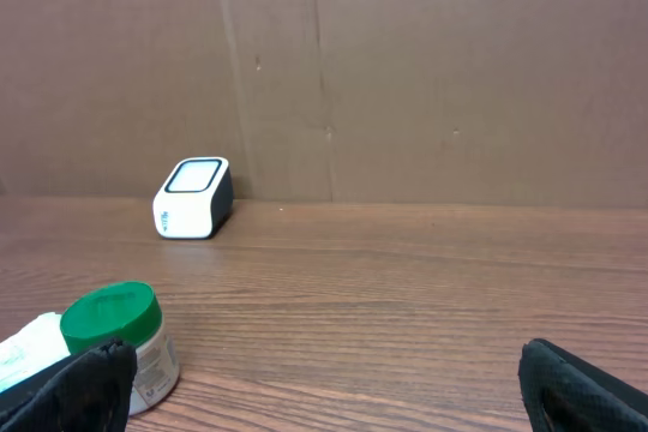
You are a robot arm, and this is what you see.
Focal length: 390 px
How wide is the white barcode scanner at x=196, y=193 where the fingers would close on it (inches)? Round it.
4in
